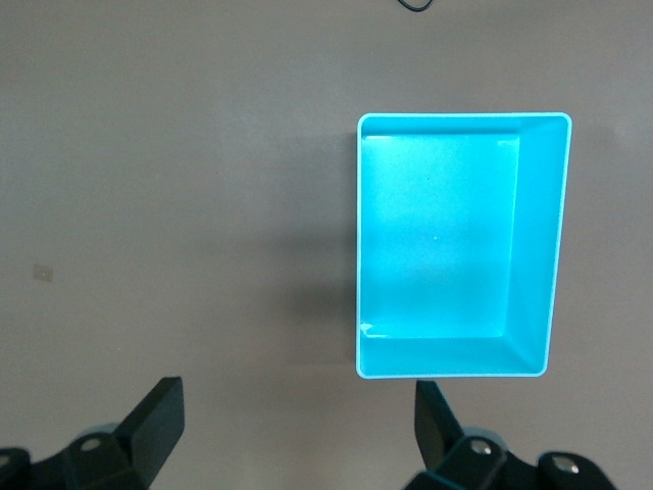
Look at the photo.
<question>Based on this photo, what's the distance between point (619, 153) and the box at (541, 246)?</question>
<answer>19.4 cm.</answer>
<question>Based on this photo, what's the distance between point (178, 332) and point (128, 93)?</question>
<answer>34.4 cm.</answer>
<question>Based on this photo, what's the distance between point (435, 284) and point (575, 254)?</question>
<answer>20.7 cm.</answer>
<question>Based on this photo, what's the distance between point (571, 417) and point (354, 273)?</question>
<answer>41.1 cm.</answer>
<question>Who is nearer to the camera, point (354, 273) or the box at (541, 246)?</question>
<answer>The box at (541, 246).</answer>
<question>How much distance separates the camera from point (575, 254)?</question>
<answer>56.6 cm.</answer>
